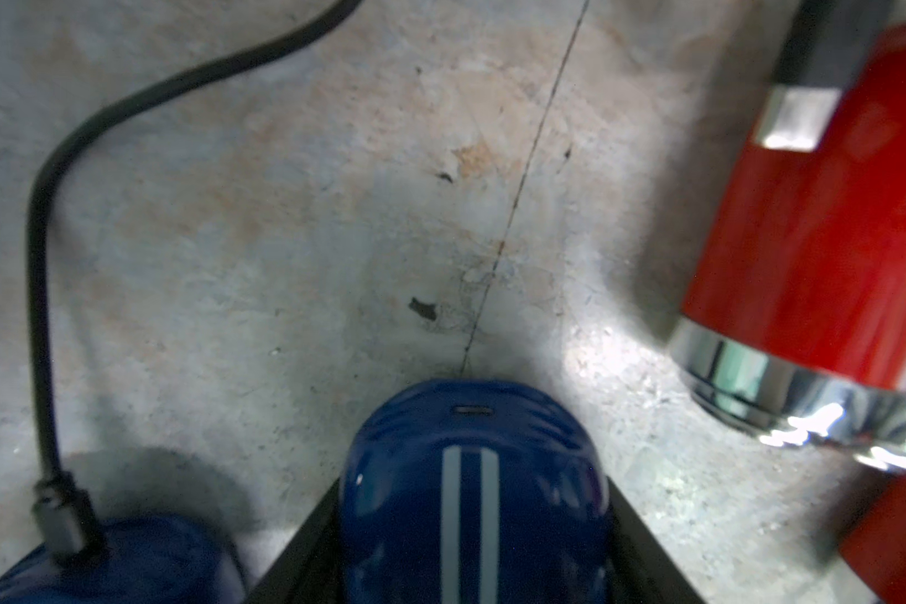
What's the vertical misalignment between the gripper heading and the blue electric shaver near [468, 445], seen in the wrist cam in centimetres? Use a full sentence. Aligning the fingers with the blue electric shaver near [468, 445], as seen in the wrist camera, takes a vertical move of 3.4 centimeters up.
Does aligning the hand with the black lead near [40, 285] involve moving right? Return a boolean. false
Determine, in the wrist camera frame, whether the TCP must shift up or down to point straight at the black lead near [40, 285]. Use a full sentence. The gripper, to aim squarely at the black lead near [40, 285], must move in the image up.
